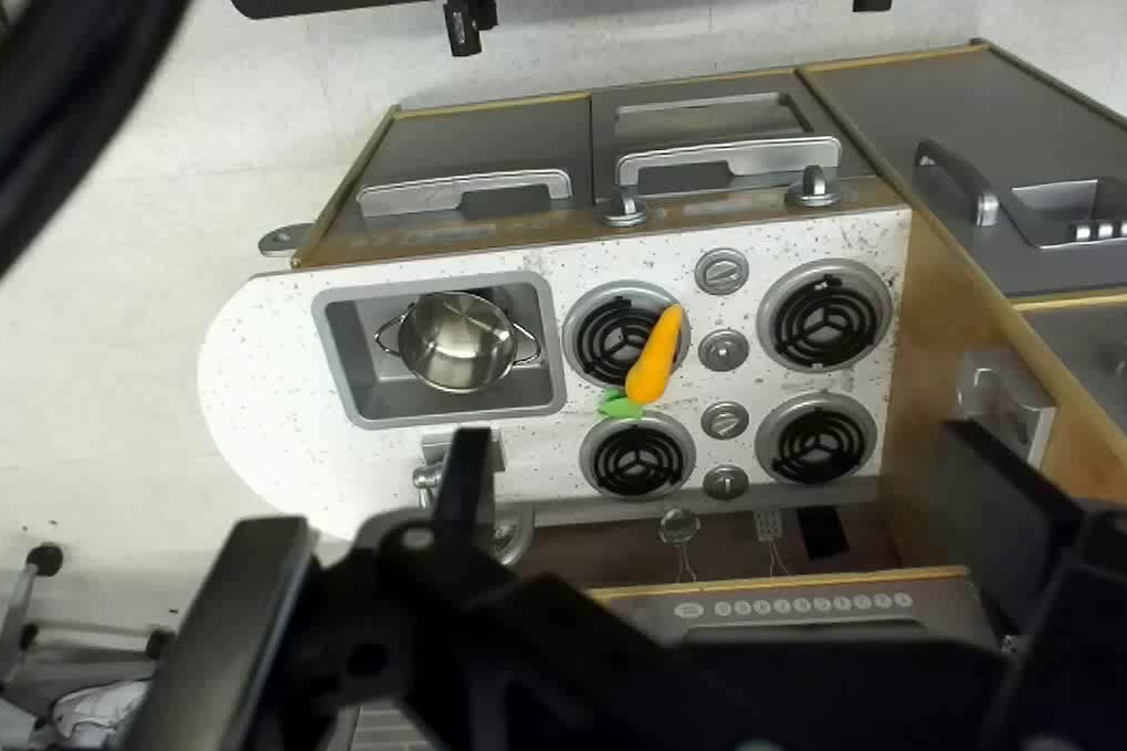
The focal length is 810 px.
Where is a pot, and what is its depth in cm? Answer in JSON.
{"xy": [456, 342], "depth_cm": 89.3}
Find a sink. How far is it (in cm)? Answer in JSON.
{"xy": [382, 394], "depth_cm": 94.3}
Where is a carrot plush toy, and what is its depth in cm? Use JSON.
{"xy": [653, 355], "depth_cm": 85.1}
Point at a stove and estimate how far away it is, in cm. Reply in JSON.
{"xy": [725, 387], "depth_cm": 89.3}
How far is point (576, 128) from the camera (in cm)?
109.3
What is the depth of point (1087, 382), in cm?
54.9
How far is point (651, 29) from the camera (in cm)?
121.7
